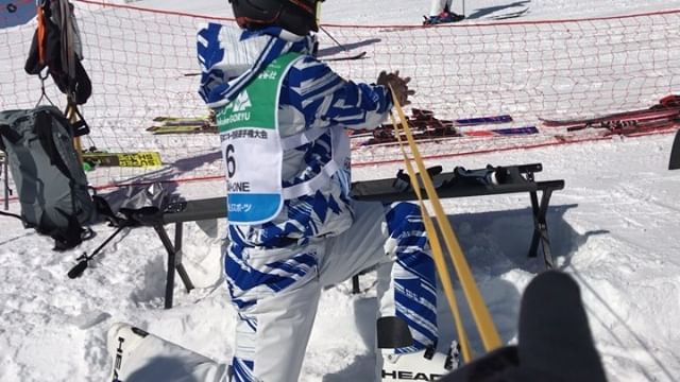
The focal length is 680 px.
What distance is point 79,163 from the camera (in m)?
4.50

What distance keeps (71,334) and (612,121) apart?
4.55 m

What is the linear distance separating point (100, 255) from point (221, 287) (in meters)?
0.92

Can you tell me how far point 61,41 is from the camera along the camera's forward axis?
4.84 meters

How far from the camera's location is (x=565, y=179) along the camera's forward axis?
4840 millimetres

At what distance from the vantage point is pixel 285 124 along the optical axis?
242cm

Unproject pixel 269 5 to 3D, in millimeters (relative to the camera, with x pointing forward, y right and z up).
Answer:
(2418, -253, 664)

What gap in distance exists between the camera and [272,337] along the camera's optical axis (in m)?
2.44

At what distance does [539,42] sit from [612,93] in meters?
2.41

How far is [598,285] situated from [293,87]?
186cm

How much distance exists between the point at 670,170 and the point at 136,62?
875cm

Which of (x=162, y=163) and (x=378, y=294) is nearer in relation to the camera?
(x=378, y=294)

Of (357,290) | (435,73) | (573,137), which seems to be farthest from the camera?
(435,73)

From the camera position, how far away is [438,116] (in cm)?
675

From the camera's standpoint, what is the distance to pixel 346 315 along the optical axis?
11.4 ft

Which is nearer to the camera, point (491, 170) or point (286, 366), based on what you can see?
point (286, 366)

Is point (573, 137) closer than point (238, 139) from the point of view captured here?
No

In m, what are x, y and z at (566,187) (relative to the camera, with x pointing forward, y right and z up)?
(4.65, 1.56, 0.03)

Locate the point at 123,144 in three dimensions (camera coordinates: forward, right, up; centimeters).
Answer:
(680, -218, 47)

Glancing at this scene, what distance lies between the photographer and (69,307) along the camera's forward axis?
3.70 meters

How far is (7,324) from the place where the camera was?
3549mm

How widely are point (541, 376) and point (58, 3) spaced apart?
16.0 ft

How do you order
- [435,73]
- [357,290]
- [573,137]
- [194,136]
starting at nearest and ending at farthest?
[357,290], [573,137], [194,136], [435,73]
